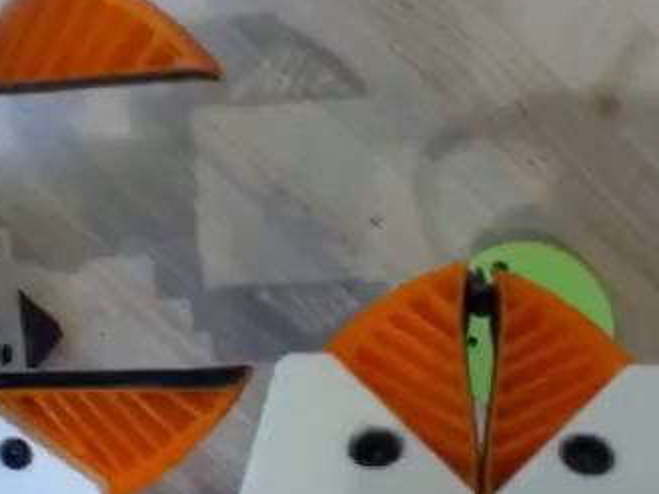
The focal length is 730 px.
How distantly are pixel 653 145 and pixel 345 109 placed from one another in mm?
158

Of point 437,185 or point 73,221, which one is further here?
point 73,221

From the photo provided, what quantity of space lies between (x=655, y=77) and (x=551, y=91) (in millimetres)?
51

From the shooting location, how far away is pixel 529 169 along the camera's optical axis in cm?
36.5

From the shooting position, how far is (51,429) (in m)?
0.25

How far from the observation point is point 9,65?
9.24 inches

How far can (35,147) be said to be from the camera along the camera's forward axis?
1.422 feet

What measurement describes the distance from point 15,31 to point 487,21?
0.21 m

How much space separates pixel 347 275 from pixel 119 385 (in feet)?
0.58

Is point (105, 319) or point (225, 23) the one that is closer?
point (225, 23)

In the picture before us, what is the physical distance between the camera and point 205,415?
9.32 inches

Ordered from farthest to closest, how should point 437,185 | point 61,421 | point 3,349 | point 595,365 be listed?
point 437,185, point 3,349, point 61,421, point 595,365

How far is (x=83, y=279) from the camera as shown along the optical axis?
1.449 ft

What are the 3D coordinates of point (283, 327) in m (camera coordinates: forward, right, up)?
(0.417, -0.024, -0.044)

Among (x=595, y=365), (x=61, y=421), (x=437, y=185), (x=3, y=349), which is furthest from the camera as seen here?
(x=437, y=185)

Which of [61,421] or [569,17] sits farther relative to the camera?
[569,17]

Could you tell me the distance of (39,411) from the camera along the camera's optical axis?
0.25 m

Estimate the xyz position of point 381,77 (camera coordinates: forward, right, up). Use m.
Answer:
(0.375, 0.027, 0.087)

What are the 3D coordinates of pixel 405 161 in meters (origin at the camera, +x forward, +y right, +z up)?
(0.381, 0.040, 0.045)

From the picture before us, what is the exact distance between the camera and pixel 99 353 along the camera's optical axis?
0.45 m

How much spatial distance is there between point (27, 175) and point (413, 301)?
329mm

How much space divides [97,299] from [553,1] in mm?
297

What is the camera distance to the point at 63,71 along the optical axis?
9.15 inches
